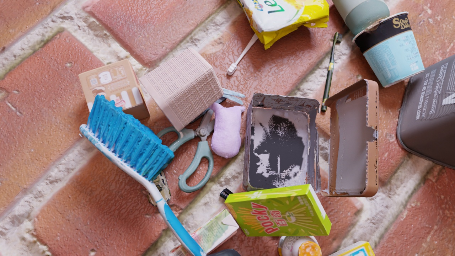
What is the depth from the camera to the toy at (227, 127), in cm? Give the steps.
Edge pixels: (233, 106), (226, 158)
Real size across the view ≈ 10.0 cm
Size in the image = √((233 − 226)² + (158 − 106)²) = 52 px
Focal length ≈ 330 px
Depth = focal length × real size ÷ size in the image = 330 × 10.0 ÷ 52 = 63.5 cm
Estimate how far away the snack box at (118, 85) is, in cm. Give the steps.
Edge pixels: (120, 60), (139, 119)
Real size across the view ≈ 11.6 cm
Size in the image = √((139 − 120)² + (119 − 60)²) = 62 px
Depth = focal length × real size ÷ size in the image = 330 × 11.6 ÷ 62 = 61.7 cm
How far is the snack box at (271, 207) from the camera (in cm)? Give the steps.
Edge pixels: (229, 211), (324, 210)
Real size across the view ≈ 15.5 cm
Size in the image = √((324 − 229)² + (211 − 210)²) = 95 px
Depth = focal length × real size ÷ size in the image = 330 × 15.5 ÷ 95 = 53.8 cm
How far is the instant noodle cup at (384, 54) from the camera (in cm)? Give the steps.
Edge pixels: (378, 21), (404, 80)
Real size across the view ≈ 12.8 cm
Size in the image = √((404 − 378)² + (80 − 21)²) = 64 px
Depth = focal length × real size ÷ size in the image = 330 × 12.8 ÷ 64 = 66.0 cm
